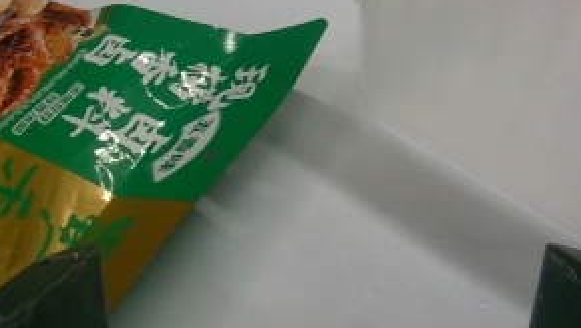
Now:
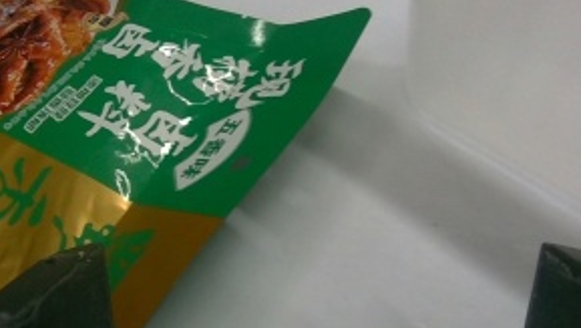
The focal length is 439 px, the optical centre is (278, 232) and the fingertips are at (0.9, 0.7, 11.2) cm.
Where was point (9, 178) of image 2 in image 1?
out of view
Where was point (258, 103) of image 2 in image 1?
[227, 105]
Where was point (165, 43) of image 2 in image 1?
[143, 52]
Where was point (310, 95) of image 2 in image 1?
[273, 96]
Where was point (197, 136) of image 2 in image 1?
[173, 135]
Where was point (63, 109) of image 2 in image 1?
[48, 113]
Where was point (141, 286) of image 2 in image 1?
[122, 264]
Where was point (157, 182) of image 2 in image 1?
[136, 176]
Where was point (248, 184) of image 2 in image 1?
[216, 174]
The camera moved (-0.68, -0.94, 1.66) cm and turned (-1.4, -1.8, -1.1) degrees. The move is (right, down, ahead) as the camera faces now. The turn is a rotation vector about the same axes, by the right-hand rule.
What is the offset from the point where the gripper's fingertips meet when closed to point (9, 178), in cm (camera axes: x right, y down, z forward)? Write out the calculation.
In image 1: out of view, so can't triangulate
Depth by eye ≈ 17.0 cm
Right of the camera = (x − centre x) × depth / focal length = (9 − 278) × 17.0 / 439 = -10.4 cm
Down from the camera = (y − centre y) × depth / focal length = (178 − 232) × 17.0 / 439 = -2.1 cm
Offset = (right, down, depth) − fingertips = (-10.4, -2.1, 17.0) − (0.9, 0.7, 11.2) = (-11.3, -2.8, 5.8) cm
Between the fingers? no
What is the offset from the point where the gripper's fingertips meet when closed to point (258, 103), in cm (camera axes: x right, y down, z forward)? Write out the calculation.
In image 1: (227, 105)
Lens distortion: small
Without the rotation = (227, 105) rotated by (1.4, 1.8, 1.1) degrees = (243, 93)
Parallax in x = 243 − 258 = -15 px
Pixels from centre = 243 − 278 = -35 px
Depth = (focal length × move right − pixels from centre × move ahead) / parallax = (439 × (-0.68) − (-35) × 1.66) / (-15) = (-298.52 − (-58.1)) / (-15) = -240.42 / (-15) = 16.0 cm
Right of the camera = (x − centre x) × depth / focal length = (258 − 278) × 16.0 / 439 = -0.7 cm
Down from the camera = (y − centre y) × depth / focal length = (103 − 232) × 16.0 / 439 = -4.7 cm
Offset = (right, down, depth) − fingertips = (-0.7, -4.7, 16.0) − (0.9, 0.7, 11.2) = (-1.6, -5.4, 4.8) cm
Between the fingers? no
